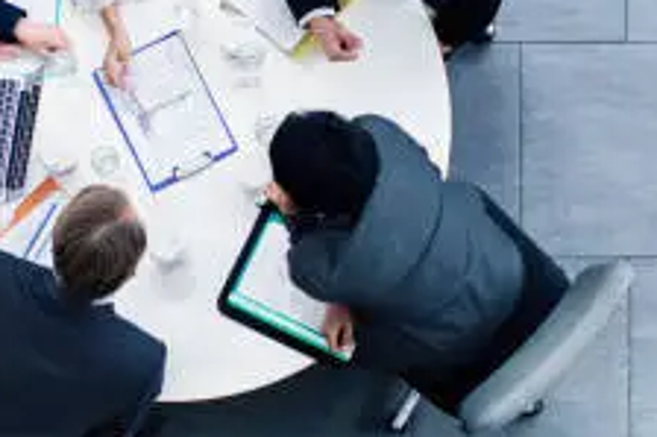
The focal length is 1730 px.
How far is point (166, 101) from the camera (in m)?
3.023
